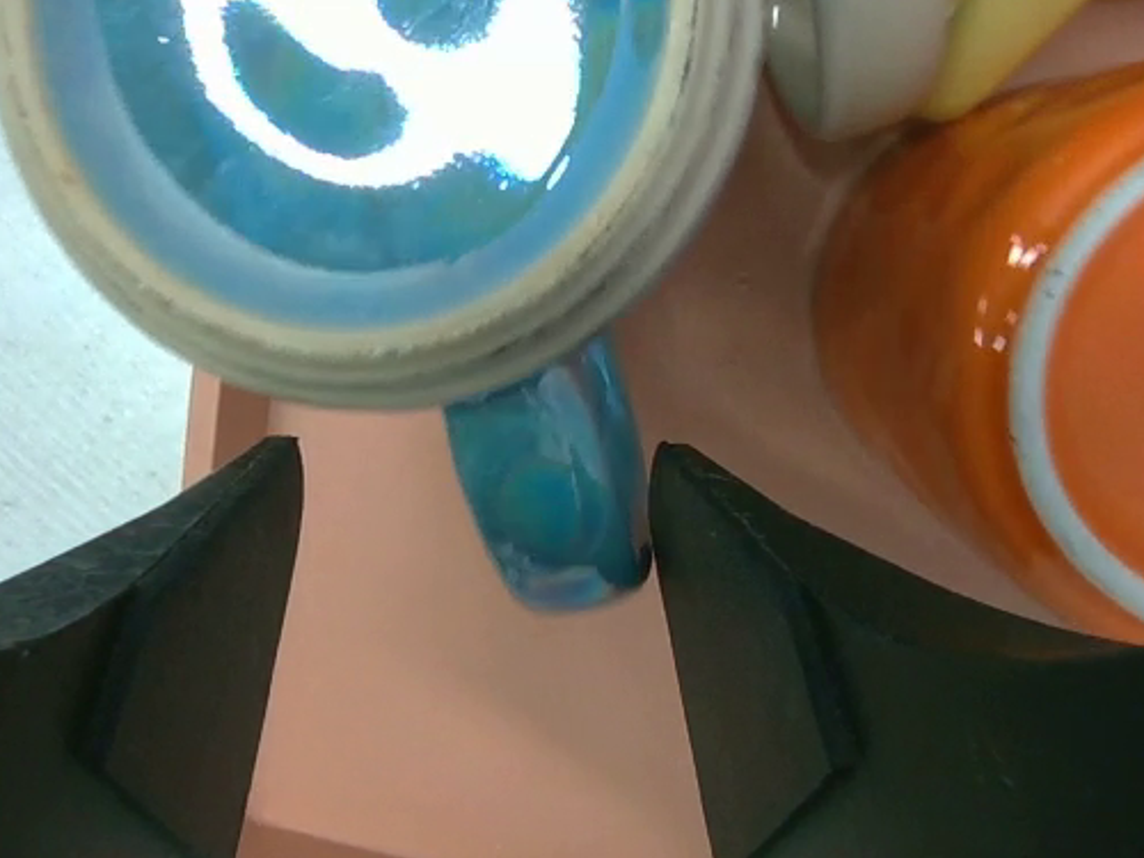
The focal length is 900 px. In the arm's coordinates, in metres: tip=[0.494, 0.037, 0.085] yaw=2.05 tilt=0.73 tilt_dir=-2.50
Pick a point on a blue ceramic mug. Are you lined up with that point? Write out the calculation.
Blue ceramic mug: pixel (376, 90)
Going straight down, the gripper lands at: (516, 391)
Error right in the picture ~ 0.000 m
Error up in the picture ~ 0.052 m
Picture right, in the arm's axes = (cos(yaw), sin(yaw)) = (cos(2.05), sin(2.05)) = (-0.461, 0.887)
Picture up, in the arm's axes = (-sin(yaw), cos(yaw)) = (-0.887, -0.461)
Move = error right * picture right + error up * picture up = 0.000 * (-0.461, 0.887) + 0.052 * (-0.887, -0.461) = (-0.046, -0.024) m
Goal = tip + move = (0.494, 0.037) + (-0.046, -0.024) = (0.448, 0.013) m
Length of the move = sqrt((-0.046)**2 + (-0.024)**2) = 0.052 m
Lined up (within 0.02 m)? 0.052 >= 0.02, so no
